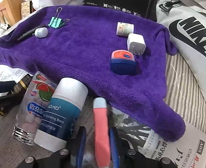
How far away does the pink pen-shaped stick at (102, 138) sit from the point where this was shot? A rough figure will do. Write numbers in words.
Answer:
ten centimetres
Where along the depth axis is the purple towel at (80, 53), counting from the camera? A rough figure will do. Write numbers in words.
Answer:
eighteen centimetres
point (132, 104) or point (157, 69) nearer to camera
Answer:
point (132, 104)
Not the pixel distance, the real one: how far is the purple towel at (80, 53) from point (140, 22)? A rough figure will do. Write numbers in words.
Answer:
fifteen centimetres
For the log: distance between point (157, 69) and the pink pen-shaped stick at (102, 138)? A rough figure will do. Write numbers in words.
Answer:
eleven centimetres
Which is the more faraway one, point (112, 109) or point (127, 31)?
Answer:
point (127, 31)
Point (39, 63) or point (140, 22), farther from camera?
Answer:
point (140, 22)
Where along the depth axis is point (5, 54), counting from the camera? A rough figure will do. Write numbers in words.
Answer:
fifteen centimetres
